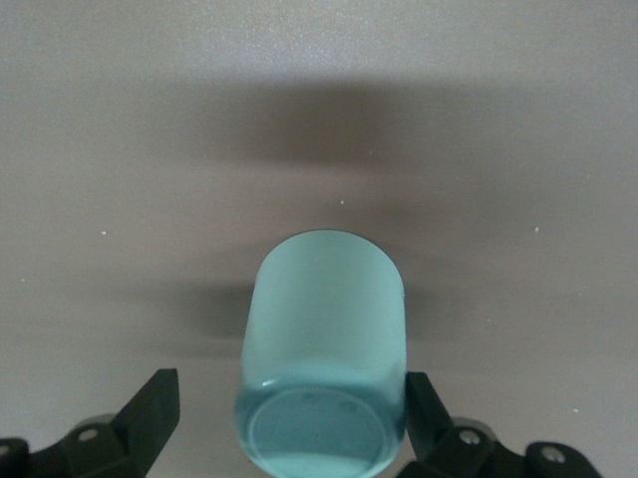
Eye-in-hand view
the mint green plastic cup depth value (centimeters):
12.1
measured depth of the spot at pixel (293,402) (centimeters):
11.9
